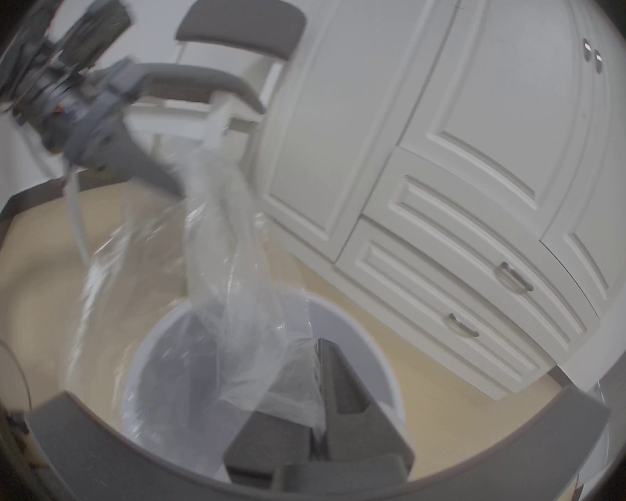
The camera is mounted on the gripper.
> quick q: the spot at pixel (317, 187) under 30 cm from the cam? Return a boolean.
False
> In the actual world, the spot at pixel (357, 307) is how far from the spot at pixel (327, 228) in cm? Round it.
26
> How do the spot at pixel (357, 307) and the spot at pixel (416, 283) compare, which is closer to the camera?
spot at pixel (416, 283)
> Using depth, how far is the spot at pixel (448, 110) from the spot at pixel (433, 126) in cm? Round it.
5
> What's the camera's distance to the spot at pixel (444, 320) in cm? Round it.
41
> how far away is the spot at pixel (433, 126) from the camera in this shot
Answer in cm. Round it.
30
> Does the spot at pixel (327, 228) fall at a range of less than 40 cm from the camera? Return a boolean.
False
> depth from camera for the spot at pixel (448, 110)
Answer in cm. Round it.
27
